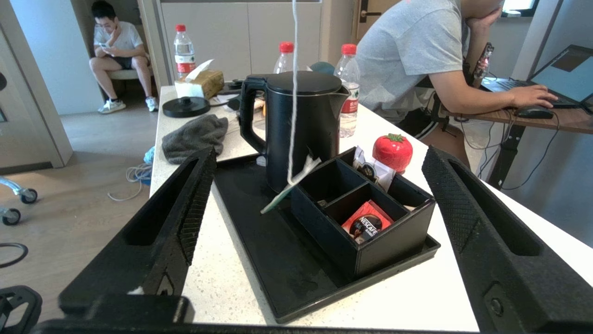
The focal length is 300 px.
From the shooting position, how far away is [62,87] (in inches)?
121.62

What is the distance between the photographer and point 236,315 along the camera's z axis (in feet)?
1.10

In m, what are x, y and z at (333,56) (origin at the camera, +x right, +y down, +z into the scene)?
(0.299, -0.910, 2.454)

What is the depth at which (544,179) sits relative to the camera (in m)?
1.44

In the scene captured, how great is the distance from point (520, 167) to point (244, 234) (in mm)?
1661

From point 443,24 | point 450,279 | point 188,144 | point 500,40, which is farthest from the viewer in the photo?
point 500,40

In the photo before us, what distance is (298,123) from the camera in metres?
0.46

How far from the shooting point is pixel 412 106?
134.5 centimetres

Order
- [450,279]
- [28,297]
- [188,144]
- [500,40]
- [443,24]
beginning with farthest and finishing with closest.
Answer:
1. [500,40]
2. [443,24]
3. [188,144]
4. [28,297]
5. [450,279]

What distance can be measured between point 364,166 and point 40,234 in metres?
2.06

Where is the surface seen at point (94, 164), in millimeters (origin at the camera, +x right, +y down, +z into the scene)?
(-1637, -22, 2401)

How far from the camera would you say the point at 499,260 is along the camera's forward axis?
0.08 m

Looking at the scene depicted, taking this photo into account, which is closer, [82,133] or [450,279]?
[450,279]

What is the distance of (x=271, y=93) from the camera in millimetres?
465

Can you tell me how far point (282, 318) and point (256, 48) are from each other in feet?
6.89

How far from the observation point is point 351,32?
2438 mm

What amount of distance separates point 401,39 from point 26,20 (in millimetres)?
3459

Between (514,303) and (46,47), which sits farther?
(46,47)

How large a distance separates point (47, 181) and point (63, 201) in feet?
1.34

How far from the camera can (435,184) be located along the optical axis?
118 millimetres

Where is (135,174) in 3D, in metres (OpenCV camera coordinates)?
(-1.213, 0.056, 2.227)

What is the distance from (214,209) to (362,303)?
0.29 m

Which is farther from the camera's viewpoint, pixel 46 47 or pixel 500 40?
pixel 500 40
